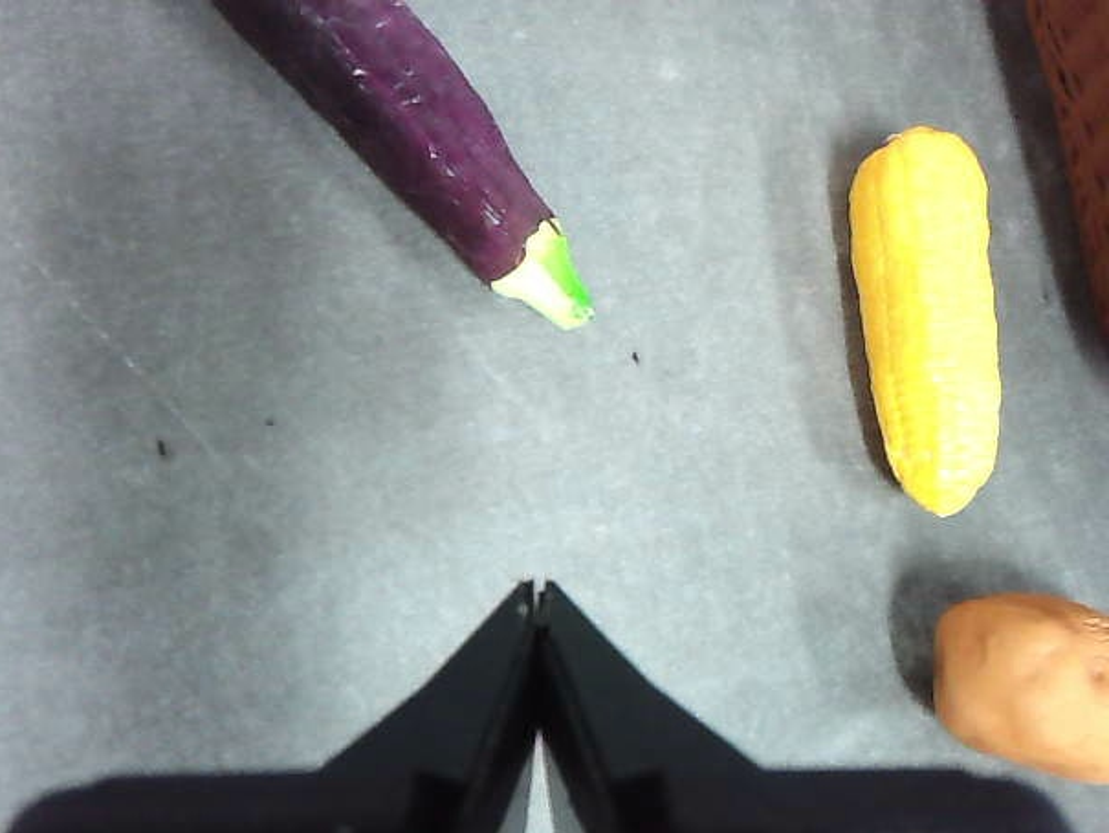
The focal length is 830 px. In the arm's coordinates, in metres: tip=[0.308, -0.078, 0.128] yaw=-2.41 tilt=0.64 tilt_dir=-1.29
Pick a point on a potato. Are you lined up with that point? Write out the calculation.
Potato: pixel (1027, 685)
Going straight down, the gripper lands at: (412, 615)
Gap right in the image ≈ 0.182 m
Gap up in the image ≈ -0.022 m
Image right, in the arm's axes = (cos(yaw), sin(yaw)) = (cos(-2.41), sin(-2.41)) = (-0.744, -0.668)
Image up, in the arm's axes = (-sin(yaw), cos(yaw)) = (0.668, -0.744)
Move = gap right × image right + gap up × image up = 0.182 × (-0.744, -0.668) + (-0.022) × (0.668, -0.744) = (-0.150, -0.105) m
New position = tip + move = (0.308, -0.078) + (-0.150, -0.105) = (0.158, -0.183) m
Distance to move = √((-0.150)² + (-0.105)²) = 0.183 m
Lined up (within 0.02 m)? 0.183 ≥ 0.02, so no
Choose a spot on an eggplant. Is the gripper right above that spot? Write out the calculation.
Eggplant: pixel (404, 120)
Going straight down, the gripper lands at: (412, 615)
Gap right in the image ≈ -0.012 m
Gap up in the image ≈ 0.135 m
Image right, in the arm's axes = (cos(yaw), sin(yaw)) = (cos(-2.41), sin(-2.41)) = (-0.744, -0.668)
Image up, in the arm's axes = (-sin(yaw), cos(yaw)) = (0.668, -0.744)
Move = gap right × image right + gap up × image up = -0.012 × (-0.744, -0.668) + 0.135 × (0.668, -0.744) = (0.099, -0.092) m
New position = tip + move = (0.308, -0.078) + (0.099, -0.092) = (0.407, -0.170) m
Distance to move = √(0.099² + (-0.092)²) = 0.135 m
Lined up (within 0.02 m)? 0.135 ≥ 0.02, so no
